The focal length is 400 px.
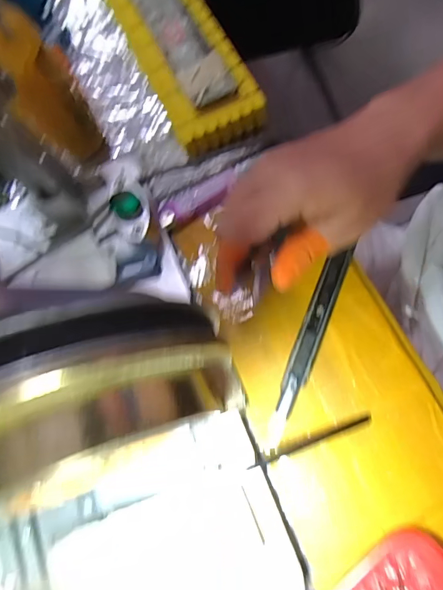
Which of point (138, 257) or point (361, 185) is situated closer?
point (361, 185)

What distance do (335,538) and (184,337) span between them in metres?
0.211

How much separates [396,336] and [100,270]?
0.225 m

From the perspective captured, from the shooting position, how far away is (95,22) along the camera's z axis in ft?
1.488

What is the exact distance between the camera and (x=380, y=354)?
278 mm

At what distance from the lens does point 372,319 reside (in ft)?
0.942

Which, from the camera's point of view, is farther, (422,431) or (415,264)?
(415,264)

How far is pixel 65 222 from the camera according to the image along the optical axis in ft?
1.092

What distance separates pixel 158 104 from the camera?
397mm

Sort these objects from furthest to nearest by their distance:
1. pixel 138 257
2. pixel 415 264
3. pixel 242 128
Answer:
pixel 415 264 > pixel 242 128 > pixel 138 257

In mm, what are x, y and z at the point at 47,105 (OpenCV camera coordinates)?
(-134, -150, 335)

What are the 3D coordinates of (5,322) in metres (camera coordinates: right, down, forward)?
(-0.055, 0.007, 0.113)

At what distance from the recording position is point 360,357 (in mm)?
279

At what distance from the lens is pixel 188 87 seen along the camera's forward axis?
0.362m

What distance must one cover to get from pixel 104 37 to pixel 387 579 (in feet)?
1.783

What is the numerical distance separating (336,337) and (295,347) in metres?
0.030

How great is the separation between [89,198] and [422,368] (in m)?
0.299

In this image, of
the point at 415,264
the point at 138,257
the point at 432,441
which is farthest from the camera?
the point at 415,264

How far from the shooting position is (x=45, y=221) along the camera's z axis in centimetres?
34.2

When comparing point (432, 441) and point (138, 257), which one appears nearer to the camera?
point (432, 441)

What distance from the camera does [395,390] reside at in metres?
0.270

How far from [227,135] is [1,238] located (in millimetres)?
204

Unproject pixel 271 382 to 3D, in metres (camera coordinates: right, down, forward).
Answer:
(0.038, 0.062, 0.287)
